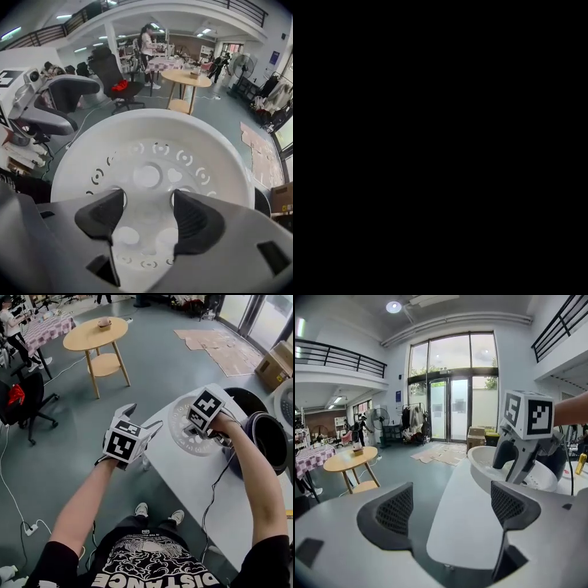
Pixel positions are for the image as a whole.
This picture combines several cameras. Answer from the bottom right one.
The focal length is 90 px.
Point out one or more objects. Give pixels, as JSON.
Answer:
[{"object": "tray", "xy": [482, 460]}]

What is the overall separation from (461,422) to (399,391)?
351.9 cm

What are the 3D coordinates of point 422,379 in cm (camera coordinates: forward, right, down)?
(390.0, -95.2, -293.8)

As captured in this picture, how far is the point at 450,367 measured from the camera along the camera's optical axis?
3.333 m

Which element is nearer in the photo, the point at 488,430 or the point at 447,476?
the point at 447,476

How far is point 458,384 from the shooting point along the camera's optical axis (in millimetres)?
3437

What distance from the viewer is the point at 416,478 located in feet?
5.988

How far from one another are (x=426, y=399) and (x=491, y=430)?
3.244m

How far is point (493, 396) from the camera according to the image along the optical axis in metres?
3.029

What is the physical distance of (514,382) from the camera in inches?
91.89

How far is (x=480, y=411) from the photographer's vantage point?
11.090ft

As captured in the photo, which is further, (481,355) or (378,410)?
(378,410)

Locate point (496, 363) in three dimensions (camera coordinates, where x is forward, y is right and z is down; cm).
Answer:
(259.4, 210.9, -319.8)

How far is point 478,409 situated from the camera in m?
3.398

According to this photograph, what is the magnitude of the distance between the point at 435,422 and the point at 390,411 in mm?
2689

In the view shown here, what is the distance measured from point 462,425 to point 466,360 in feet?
9.363

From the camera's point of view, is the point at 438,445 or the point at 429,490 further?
the point at 438,445

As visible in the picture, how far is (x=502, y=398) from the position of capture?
8.823 feet
